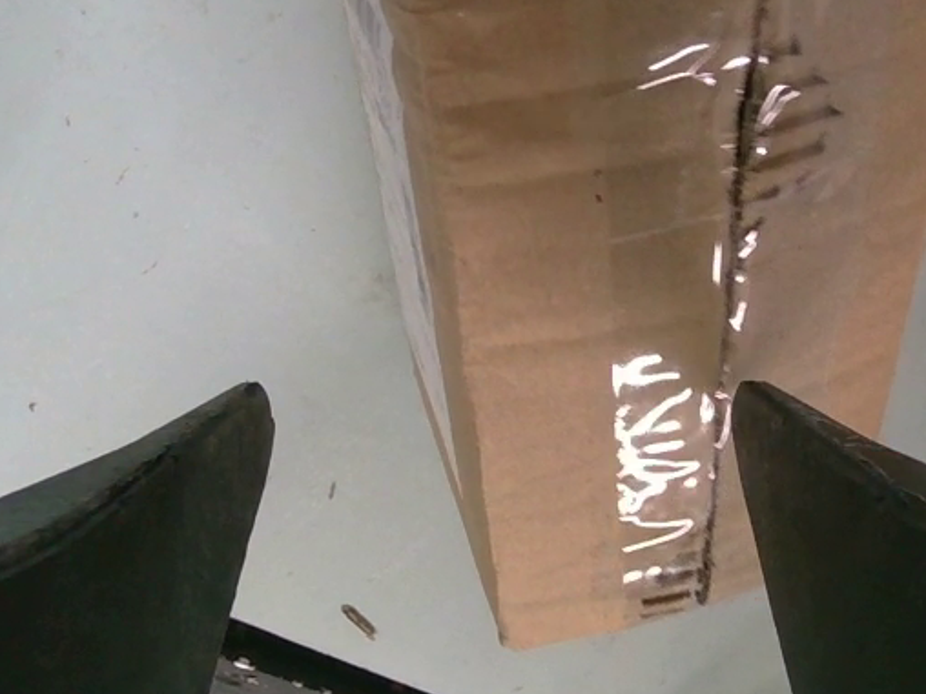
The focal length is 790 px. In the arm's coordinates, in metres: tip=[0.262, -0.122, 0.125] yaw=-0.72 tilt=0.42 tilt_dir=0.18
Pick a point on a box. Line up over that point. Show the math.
Box: at (658, 42)
Going straight down, the gripper lands at: (499, 400)
Gap right in the picture ≈ 0.024 m
Gap up in the picture ≈ 0.066 m
Picture right, in the arm's axes = (cos(yaw), sin(yaw)) = (cos(-0.72), sin(-0.72)) = (0.752, -0.659)
Picture up, in the arm's axes = (-sin(yaw), cos(yaw)) = (0.659, 0.752)
Move = gap right × picture right + gap up × picture up = 0.024 × (0.752, -0.659) + 0.066 × (0.659, 0.752) = (0.062, 0.034) m
New position = tip + move = (0.262, -0.122) + (0.062, 0.034) = (0.324, -0.088) m
Length of the move = √(0.062² + 0.034²) = 0.071 m
Lined up before moving (within 0.02 m)? 0.071 ≥ 0.02, so no
